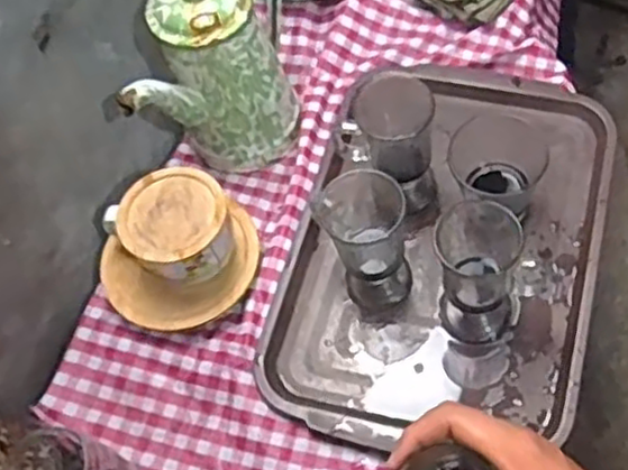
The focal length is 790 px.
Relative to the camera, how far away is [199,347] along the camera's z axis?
0.80 meters

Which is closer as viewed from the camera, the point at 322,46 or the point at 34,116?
the point at 34,116

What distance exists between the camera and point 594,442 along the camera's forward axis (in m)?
1.41

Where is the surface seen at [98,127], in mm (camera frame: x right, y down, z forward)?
(-216, -110, 843)

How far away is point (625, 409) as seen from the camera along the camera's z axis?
1.42 metres

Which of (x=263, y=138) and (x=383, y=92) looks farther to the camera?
(x=263, y=138)

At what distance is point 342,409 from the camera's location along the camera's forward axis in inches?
29.71

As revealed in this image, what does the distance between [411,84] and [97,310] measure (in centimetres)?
40.0

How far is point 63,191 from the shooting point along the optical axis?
0.81 metres

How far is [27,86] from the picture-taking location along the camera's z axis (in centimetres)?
73.3

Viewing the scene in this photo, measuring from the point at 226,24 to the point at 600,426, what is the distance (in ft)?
3.46

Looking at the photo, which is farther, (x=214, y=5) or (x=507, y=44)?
(x=507, y=44)

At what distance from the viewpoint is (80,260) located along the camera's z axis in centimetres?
85.6

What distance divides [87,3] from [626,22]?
1.46m

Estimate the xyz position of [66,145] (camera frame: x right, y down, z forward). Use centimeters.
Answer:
(-23.5, -8.7, 80.4)

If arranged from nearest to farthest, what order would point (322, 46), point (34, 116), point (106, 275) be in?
point (34, 116), point (106, 275), point (322, 46)

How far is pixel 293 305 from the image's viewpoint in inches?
32.01

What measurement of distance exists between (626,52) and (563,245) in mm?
1227

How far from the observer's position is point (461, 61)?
914 millimetres

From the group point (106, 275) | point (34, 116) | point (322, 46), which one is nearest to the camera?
point (34, 116)

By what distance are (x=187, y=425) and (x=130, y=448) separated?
55mm

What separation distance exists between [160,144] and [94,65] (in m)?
0.16

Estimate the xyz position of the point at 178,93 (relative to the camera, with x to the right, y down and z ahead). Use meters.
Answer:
(-0.128, -0.136, 0.789)
